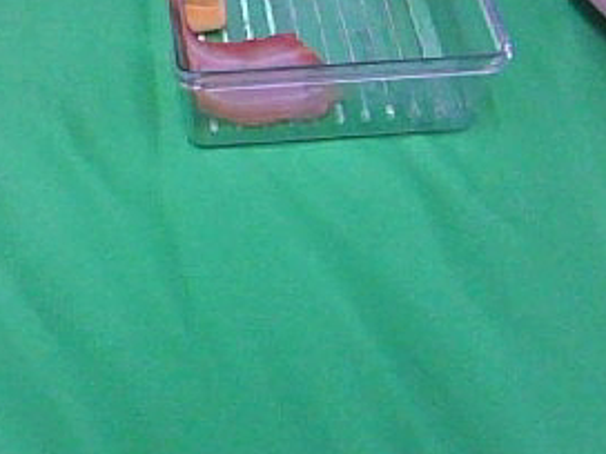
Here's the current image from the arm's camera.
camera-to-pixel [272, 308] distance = 415 mm
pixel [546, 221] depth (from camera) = 451 mm
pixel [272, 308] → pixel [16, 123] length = 138 mm
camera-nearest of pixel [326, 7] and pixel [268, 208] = Pixel [268, 208]
